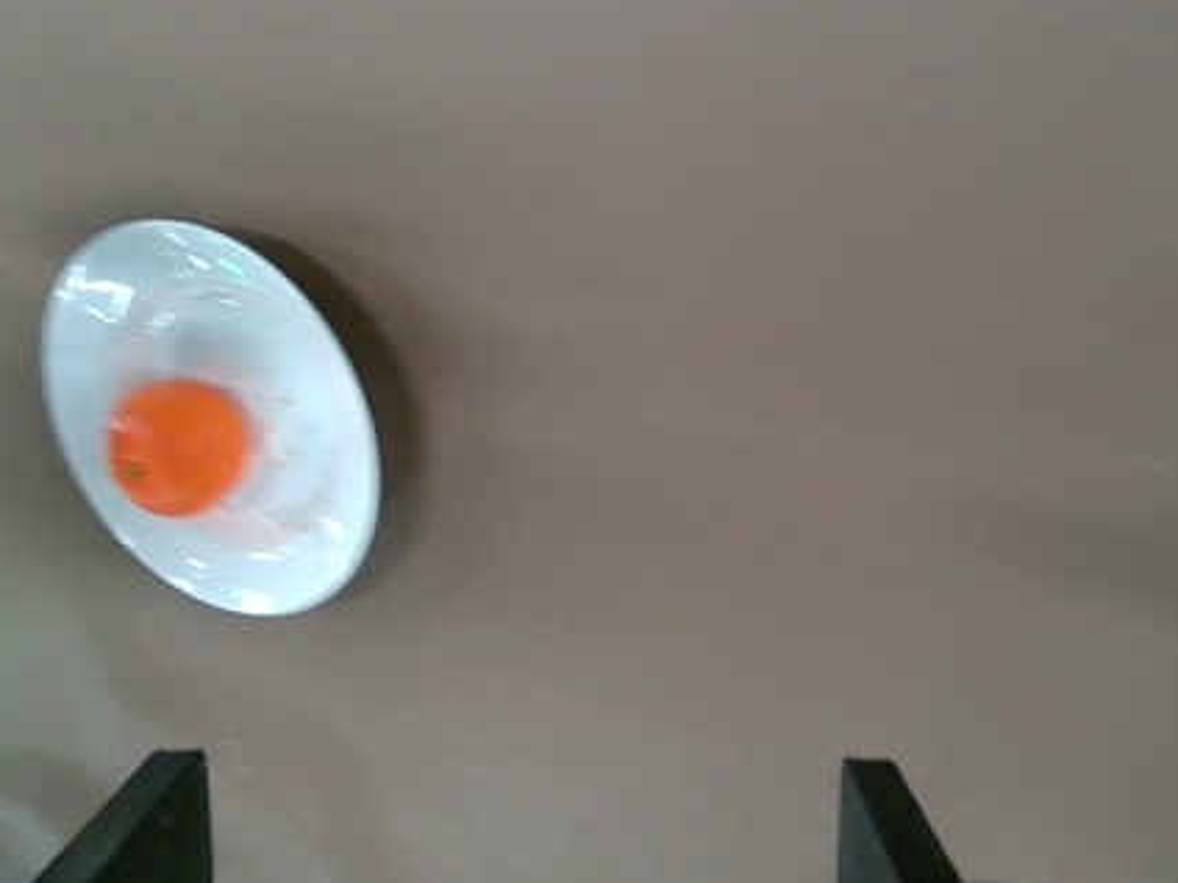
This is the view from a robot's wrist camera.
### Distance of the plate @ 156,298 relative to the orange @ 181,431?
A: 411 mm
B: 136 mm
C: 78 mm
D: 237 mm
C

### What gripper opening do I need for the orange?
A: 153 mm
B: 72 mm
B

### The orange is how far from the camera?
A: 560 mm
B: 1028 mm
A

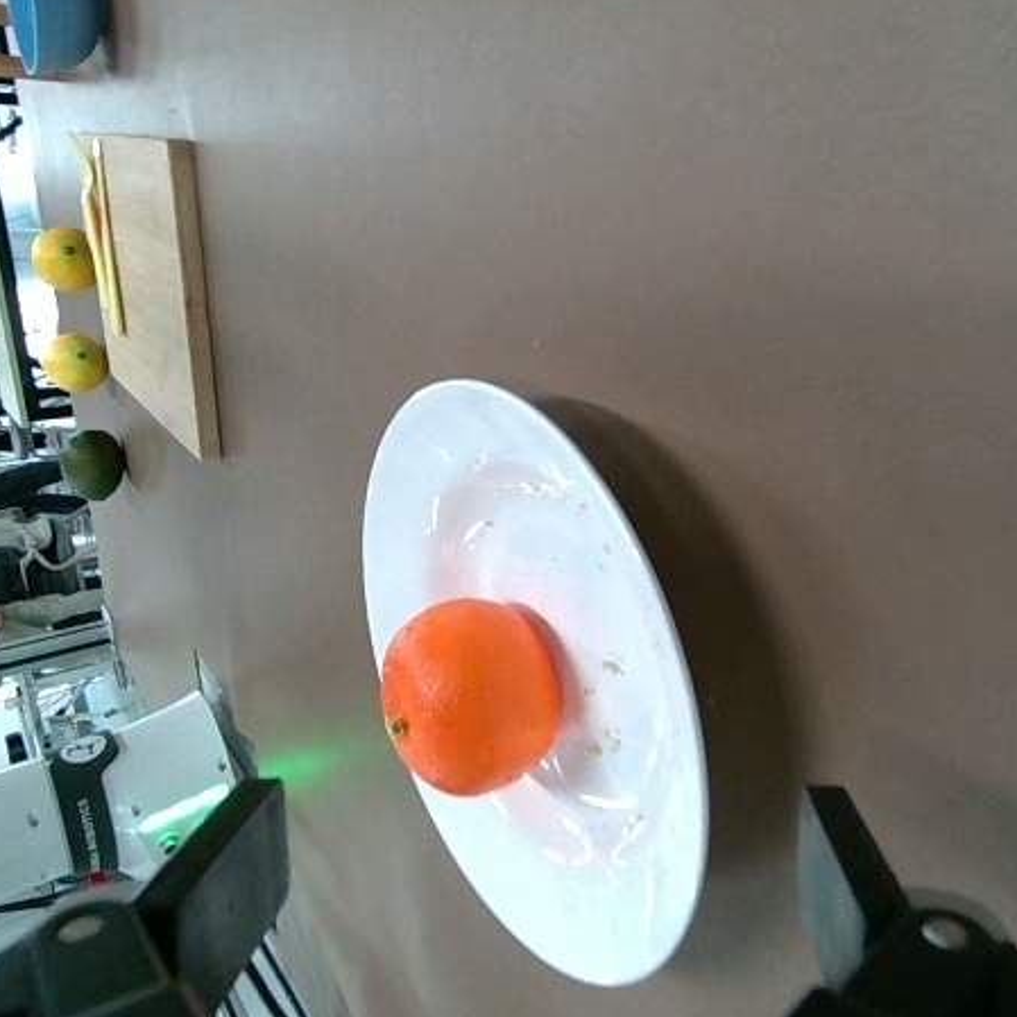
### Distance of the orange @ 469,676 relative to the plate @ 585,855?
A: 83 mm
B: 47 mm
A

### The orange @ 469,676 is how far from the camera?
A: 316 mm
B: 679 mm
A

